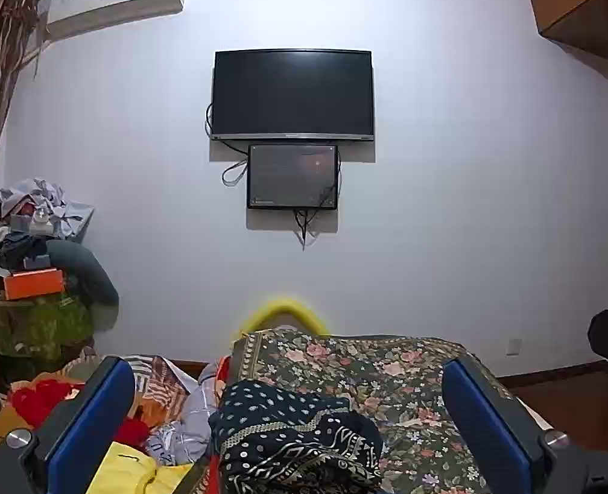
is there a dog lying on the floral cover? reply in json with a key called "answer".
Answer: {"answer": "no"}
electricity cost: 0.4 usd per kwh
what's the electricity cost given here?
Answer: 0.4 usd per kwh
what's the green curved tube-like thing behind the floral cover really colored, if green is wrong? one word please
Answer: yellow
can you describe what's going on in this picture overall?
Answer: it's a room with a pale wall that has dark screens and dangling cables on it. below is a floral-patterned cover with a dark patterned cloth on top, and there's a messy pile of clothes and other stuff on the left. two gripper fingers with blue pads poke in from the bottom.
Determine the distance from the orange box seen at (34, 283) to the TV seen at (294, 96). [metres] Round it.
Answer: 1.4
